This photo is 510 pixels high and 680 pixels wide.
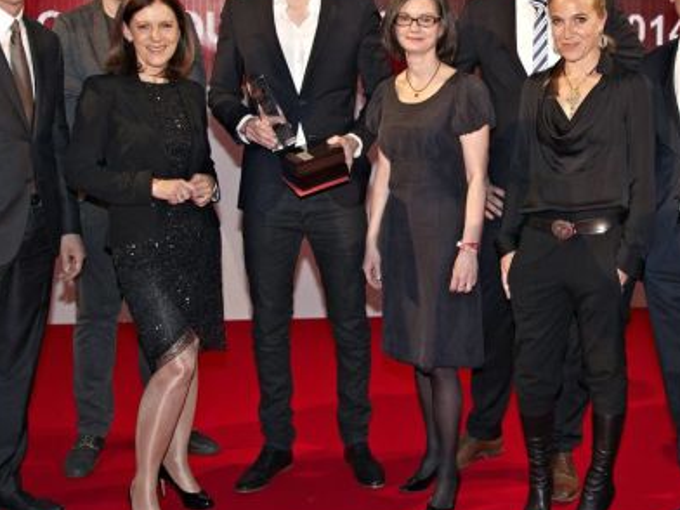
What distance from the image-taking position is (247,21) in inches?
158

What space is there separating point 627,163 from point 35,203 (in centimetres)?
185

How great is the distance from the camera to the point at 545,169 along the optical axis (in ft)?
11.2

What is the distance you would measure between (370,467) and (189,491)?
0.67 meters

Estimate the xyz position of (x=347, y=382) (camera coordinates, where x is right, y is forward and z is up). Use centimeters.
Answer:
(3, 418, -48)

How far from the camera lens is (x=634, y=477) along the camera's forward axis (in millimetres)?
4146

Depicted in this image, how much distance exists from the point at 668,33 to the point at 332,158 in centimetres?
374

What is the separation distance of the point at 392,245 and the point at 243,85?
2.85 ft

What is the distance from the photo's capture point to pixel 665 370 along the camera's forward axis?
351 cm

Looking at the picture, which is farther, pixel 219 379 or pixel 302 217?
pixel 219 379

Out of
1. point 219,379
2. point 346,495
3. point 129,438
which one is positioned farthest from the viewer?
point 219,379

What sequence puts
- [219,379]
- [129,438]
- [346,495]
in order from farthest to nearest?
[219,379] > [129,438] > [346,495]

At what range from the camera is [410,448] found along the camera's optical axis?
457 cm

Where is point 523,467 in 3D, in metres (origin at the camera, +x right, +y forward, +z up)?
(0.71, 4.28, -0.83)

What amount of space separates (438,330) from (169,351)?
0.87m

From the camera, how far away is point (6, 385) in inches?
150

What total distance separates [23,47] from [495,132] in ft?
5.40

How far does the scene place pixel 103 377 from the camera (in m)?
4.58

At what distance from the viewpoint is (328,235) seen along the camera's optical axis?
402 cm

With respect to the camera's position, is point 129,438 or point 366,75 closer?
point 366,75

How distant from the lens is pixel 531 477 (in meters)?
3.71

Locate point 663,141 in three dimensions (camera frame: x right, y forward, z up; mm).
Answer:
(990, 3309, 348)
